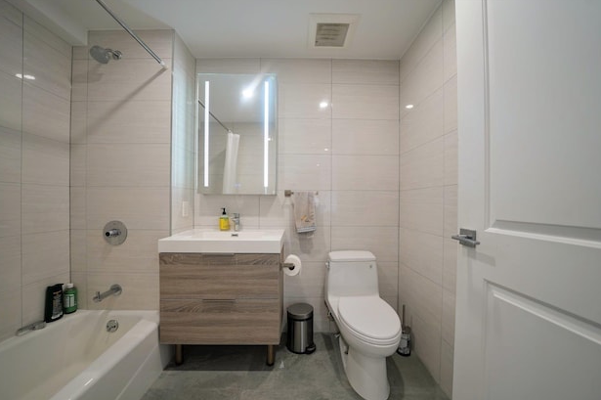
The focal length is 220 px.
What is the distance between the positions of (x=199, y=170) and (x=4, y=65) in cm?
108

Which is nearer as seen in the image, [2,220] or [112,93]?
[2,220]

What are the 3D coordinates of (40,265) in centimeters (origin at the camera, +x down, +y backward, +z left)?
(40, -132, 156)

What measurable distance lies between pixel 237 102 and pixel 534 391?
2.14m

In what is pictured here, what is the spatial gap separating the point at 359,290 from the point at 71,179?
7.08 ft

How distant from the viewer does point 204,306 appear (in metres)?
1.36

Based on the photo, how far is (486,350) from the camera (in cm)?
73

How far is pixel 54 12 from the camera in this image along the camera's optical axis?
133 centimetres

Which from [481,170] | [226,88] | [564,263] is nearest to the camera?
[564,263]

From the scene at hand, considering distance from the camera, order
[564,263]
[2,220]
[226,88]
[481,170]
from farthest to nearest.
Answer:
[226,88], [2,220], [481,170], [564,263]

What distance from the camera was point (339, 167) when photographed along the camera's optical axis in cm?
182

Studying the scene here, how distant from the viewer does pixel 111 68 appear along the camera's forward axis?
1515 millimetres

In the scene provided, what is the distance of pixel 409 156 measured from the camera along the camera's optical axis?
65.3 inches

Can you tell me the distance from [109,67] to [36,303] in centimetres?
155

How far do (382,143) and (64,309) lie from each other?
8.30ft

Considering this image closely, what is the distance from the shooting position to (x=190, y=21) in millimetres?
1470

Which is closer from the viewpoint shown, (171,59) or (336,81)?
(171,59)

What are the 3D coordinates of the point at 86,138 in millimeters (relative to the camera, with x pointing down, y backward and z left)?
(-416, -1495, 1452)

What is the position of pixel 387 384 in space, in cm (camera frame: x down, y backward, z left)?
(105, -123, -50)

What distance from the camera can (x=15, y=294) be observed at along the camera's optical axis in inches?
46.9

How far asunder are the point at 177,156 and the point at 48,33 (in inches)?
39.0

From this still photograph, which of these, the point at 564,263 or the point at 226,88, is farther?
the point at 226,88

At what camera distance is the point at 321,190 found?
1.82 metres
